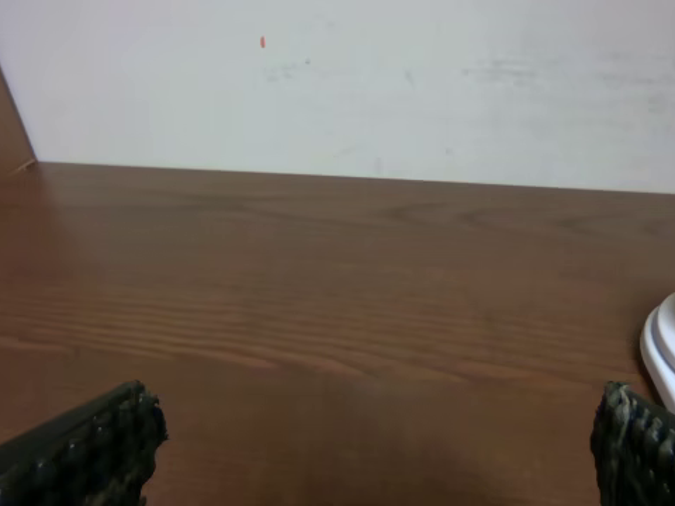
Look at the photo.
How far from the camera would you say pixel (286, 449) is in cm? About 27.2 cm
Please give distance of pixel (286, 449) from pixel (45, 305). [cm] About 25.4 cm
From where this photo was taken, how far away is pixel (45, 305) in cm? About 39.8 cm
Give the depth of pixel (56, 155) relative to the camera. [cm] About 68.1 cm
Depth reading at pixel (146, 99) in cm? About 61.5 cm
